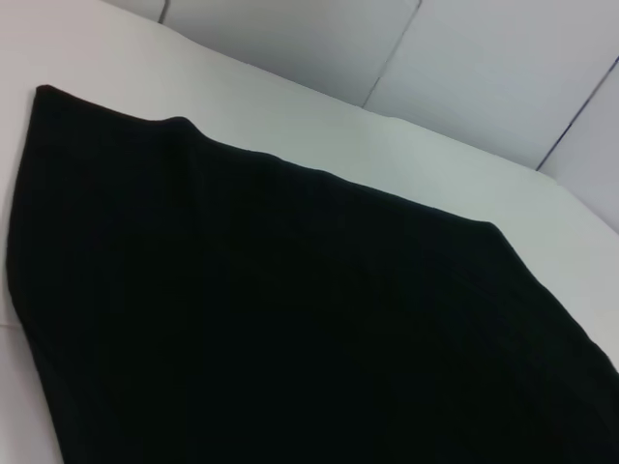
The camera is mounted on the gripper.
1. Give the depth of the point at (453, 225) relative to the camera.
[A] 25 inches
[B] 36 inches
A
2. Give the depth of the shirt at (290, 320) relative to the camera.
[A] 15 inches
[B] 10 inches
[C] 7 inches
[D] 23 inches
A
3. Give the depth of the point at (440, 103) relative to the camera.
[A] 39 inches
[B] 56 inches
A
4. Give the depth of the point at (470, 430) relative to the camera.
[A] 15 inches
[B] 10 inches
A
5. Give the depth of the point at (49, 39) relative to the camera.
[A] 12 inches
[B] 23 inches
B
